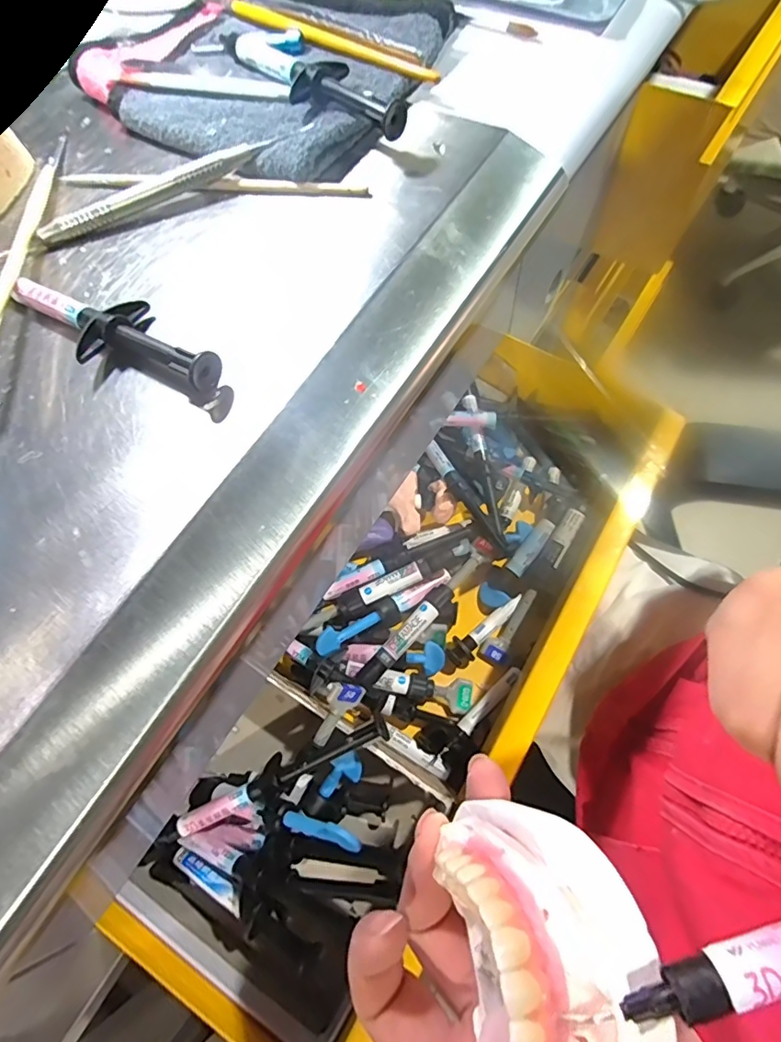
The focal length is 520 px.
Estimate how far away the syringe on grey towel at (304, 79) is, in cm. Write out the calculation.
Edge pixels: (220, 40), (408, 119)
Physical span ≈ 9.7 cm
Span in pixels = √((408 - 220)² + (119 - 40)²) = 204 px
Distance from the camera = focal length · physical span / span in pixels = 520 · 9.7 / 204 = 24.7 cm
